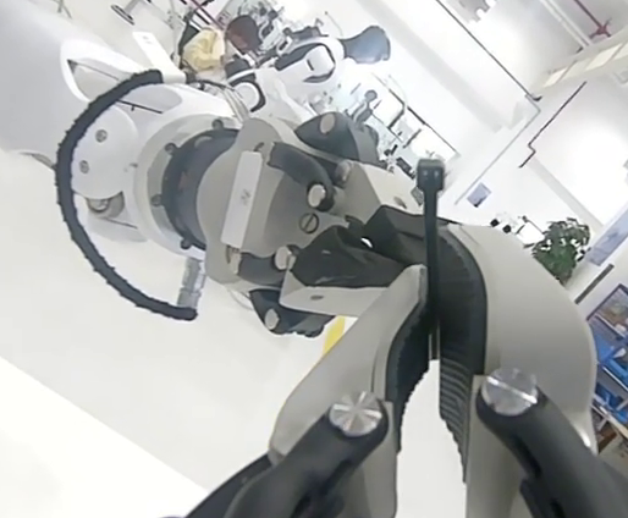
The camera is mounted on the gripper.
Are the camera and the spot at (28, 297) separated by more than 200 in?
No.
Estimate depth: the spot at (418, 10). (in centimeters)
966 cm.
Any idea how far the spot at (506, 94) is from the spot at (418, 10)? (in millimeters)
2218 mm.
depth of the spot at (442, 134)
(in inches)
394 in.
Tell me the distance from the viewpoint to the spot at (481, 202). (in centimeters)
989 cm.
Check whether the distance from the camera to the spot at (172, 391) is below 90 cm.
No.
